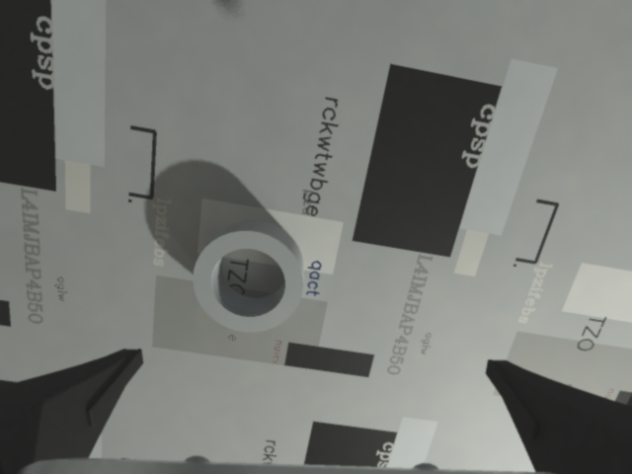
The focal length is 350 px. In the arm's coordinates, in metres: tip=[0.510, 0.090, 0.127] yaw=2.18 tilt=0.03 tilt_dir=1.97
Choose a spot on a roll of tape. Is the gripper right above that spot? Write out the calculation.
Roll of tape: pixel (236, 303)
Spot straight below the gripper: (312, 272)
Gap right in the picture: about -0.036 m
Gap up in the picture: about -0.013 m
Picture right, in the arm's axes = (cos(yaw), sin(yaw)) = (cos(2.18), sin(2.18)) = (-0.572, 0.820)
Picture up, in the arm's axes = (-sin(yaw), cos(yaw)) = (-0.820, -0.572)
Move = gap right * picture right + gap up * picture up = -0.036 * (-0.572, 0.820) + (-0.013) * (-0.820, -0.572) = (0.031, -0.022) m
New position = tip + move = (0.510, 0.090) + (0.031, -0.022) = (0.541, 0.068) m
Distance to move = sqrt(0.031^2 + (-0.022)^2) = 0.038 m
Lined up (within 0.02 m)? 0.038 >= 0.02, so no
